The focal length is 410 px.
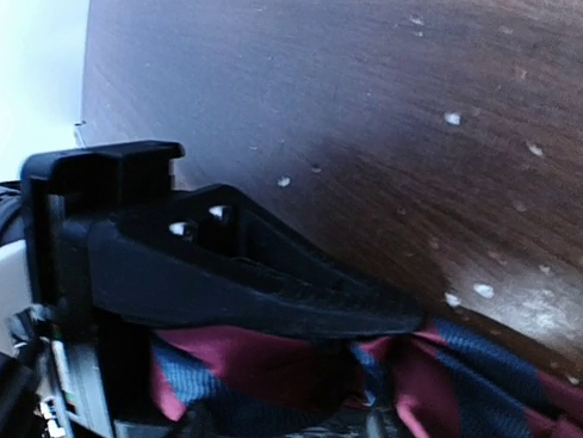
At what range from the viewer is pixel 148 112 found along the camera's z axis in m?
0.269

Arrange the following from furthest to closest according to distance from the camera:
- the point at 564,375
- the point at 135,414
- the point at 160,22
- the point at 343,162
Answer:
the point at 160,22 → the point at 343,162 → the point at 135,414 → the point at 564,375

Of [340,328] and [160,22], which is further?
[160,22]

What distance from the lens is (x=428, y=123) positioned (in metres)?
0.095

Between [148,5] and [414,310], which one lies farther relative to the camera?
[148,5]

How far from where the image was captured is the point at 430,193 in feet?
0.323

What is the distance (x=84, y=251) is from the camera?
3.41 inches

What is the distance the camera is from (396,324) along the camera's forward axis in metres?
0.096

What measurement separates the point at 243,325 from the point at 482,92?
76 mm

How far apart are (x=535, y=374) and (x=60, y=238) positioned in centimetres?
12.0

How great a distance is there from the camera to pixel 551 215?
7.3 cm

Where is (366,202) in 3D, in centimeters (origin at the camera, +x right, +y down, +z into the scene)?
(2.2, -0.5, 11.7)

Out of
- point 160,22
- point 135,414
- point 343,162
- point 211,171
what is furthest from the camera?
point 160,22

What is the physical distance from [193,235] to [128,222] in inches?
1.06

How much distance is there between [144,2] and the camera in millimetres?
260

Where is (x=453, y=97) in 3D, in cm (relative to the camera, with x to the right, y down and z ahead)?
(3.9, -2.9, 8.8)

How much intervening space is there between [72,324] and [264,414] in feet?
0.181

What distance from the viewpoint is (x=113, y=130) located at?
36.6 centimetres

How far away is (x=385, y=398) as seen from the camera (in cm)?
10.4

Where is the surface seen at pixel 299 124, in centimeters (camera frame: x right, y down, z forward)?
(0.3, -3.2, 13.7)

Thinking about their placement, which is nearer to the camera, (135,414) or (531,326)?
(531,326)

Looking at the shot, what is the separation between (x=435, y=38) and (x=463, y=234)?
48mm
